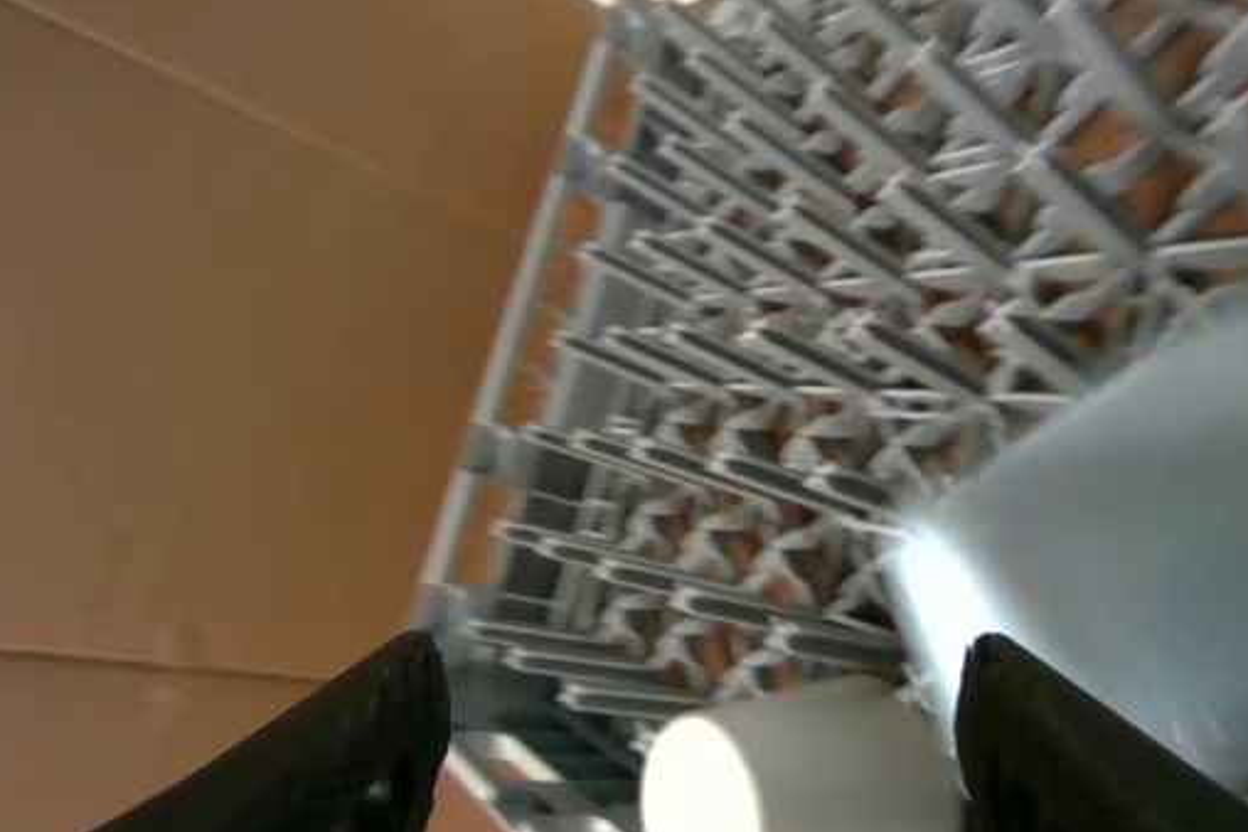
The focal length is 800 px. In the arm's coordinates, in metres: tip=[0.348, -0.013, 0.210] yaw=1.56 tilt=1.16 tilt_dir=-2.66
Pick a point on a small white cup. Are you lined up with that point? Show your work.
Small white cup: pixel (808, 764)
Spot straight below the gripper: (1226, 760)
Error right in the image ≈ -0.101 m
Error up in the image ≈ 0.001 m
Image right, in the arm's axes = (cos(yaw), sin(yaw)) = (cos(1.56), sin(1.56)) = (0.011, 1.000)
Image up, in the arm's axes = (-sin(yaw), cos(yaw)) = (-1.000, 0.011)
Move = error right · image right + error up · image up = -0.101 · (0.011, 1.000) + 0.001 · (-1.000, 0.011) = (-0.002, -0.101) m
Goal = tip + move = (0.348, -0.013) + (-0.002, -0.101) = (0.346, -0.114) m
Length of the move = √((-0.002)² + (-0.101)²) = 0.101 m
Lined up (within 0.02 m)? 0.101 ≥ 0.02, so no
